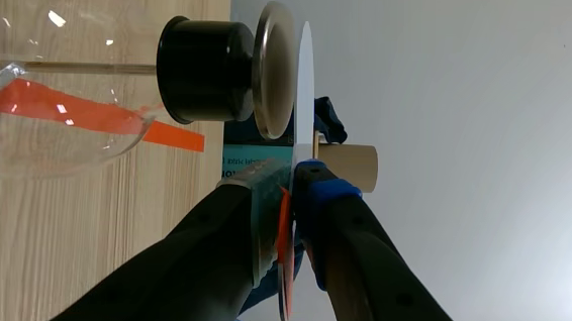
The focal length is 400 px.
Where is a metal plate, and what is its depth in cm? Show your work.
Pixel: (274, 71)
Edge pixels: (272, 138), (275, 2)
Size in the image = √((275 - 272)² + (138 - 2)²) = 136 px
Physical size ≈ 4.5 cm
Distance = focal length · physical size / size in the image = 400 · 4.5 / 136 = 13.2 cm
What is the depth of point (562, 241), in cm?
135.1
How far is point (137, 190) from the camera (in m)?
0.323
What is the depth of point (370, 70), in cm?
105.7
